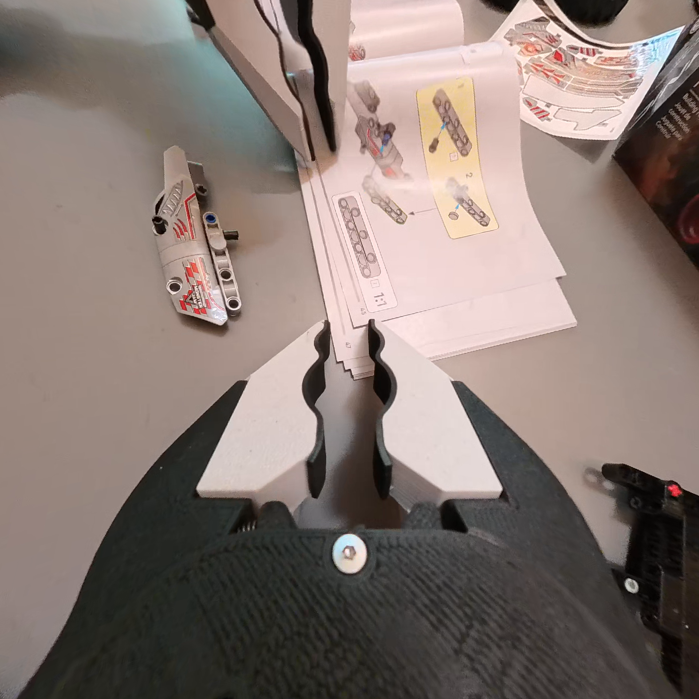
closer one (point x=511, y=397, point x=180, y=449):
point x=180, y=449
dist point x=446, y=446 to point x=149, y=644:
63 millimeters
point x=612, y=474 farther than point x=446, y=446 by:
56 millimeters
